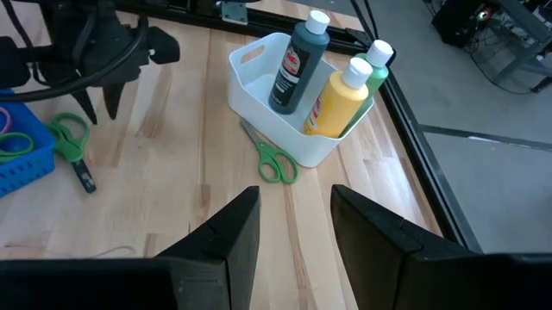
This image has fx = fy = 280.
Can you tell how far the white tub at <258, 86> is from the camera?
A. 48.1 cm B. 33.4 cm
A.
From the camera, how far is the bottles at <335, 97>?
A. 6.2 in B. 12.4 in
B.
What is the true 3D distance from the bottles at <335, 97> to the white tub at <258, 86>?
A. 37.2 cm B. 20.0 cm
B.
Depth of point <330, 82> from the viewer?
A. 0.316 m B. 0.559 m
A.
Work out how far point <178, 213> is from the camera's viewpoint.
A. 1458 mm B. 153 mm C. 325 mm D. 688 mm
C.
